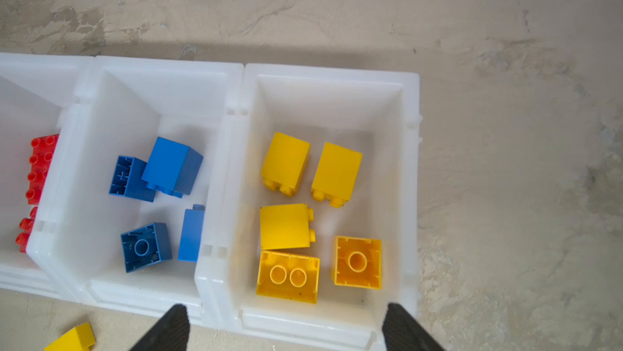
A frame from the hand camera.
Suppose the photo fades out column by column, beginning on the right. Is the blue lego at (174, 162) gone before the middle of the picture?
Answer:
no
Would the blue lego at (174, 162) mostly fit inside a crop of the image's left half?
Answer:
yes
